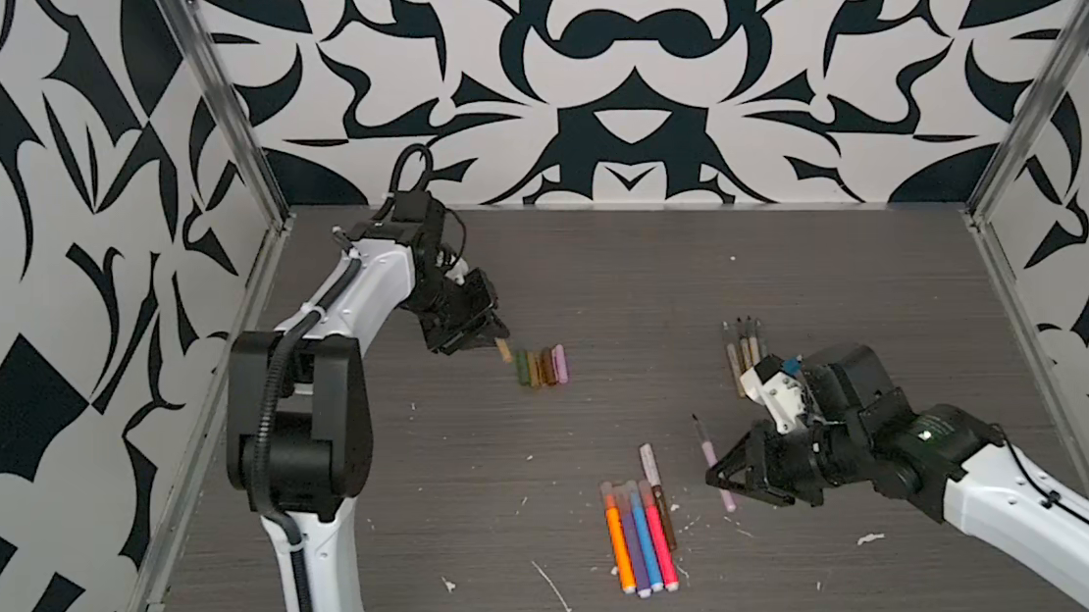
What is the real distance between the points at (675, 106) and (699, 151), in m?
0.084
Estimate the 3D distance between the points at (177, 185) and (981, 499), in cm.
100.5
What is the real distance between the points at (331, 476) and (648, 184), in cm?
80.5
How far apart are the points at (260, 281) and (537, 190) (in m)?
0.473
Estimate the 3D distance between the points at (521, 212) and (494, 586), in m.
0.633
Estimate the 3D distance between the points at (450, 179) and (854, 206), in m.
0.683
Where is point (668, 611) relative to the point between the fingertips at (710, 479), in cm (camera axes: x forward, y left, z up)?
5.2, 4.0, -16.2
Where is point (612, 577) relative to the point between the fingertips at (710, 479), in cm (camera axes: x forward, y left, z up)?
7.2, 10.2, -13.2
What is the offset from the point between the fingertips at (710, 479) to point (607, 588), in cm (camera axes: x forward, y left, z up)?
6.4, 10.8, -14.2
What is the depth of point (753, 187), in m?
1.256
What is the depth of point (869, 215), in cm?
126.8
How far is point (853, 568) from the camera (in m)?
0.863
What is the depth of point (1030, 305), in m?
1.162
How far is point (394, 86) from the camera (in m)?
1.101
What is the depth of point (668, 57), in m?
1.068
